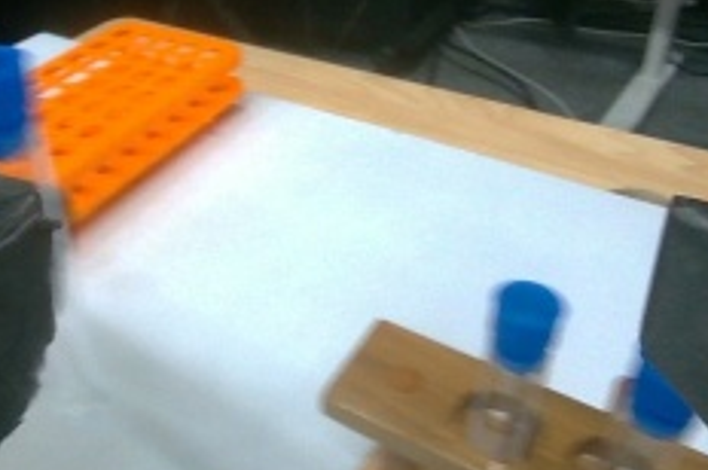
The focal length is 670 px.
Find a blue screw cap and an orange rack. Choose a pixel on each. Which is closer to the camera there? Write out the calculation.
Blue screw cap: at (660, 410), depth: about 14.0 cm
Orange rack: at (135, 90), depth: about 43.6 cm
Compare the depths: 14.0 < 43.6
Closer: blue screw cap
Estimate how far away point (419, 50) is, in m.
1.81
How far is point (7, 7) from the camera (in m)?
1.32
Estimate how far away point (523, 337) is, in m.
0.15
